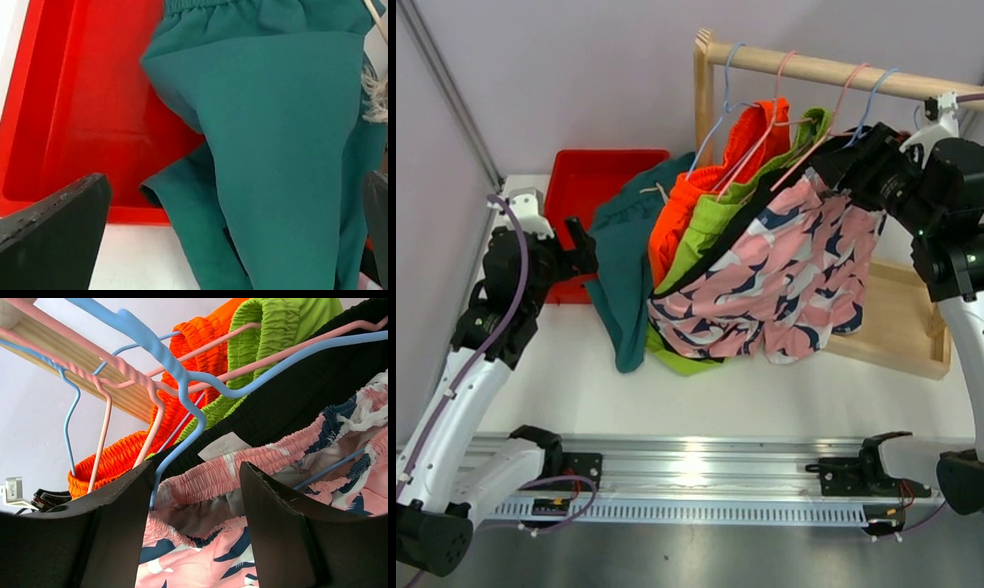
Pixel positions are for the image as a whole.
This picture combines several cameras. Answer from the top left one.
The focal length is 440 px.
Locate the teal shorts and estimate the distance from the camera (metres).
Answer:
[281, 117], 0.326 metres

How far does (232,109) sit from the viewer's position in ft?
1.064

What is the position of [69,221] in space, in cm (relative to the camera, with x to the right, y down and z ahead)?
(-3.2, 2.0, 12.0)

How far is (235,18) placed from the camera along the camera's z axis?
427 mm

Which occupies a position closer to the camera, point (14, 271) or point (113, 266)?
point (14, 271)

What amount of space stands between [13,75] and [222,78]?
0.182 m

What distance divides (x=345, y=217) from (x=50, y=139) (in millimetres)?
281

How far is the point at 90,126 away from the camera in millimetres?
446

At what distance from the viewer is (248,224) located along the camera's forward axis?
12.05 inches

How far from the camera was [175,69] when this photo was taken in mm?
367

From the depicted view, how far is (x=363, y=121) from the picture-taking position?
37.2cm

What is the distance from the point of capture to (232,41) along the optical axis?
36.5 centimetres

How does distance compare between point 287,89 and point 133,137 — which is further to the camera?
point 133,137

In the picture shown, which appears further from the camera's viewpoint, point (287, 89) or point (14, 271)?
point (287, 89)

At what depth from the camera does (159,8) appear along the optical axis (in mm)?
505

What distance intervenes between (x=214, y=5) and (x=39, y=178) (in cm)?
23.4

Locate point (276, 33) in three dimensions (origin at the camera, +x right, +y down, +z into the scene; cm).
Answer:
(7.8, -10.7, 40.9)

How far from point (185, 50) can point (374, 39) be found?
21.5cm
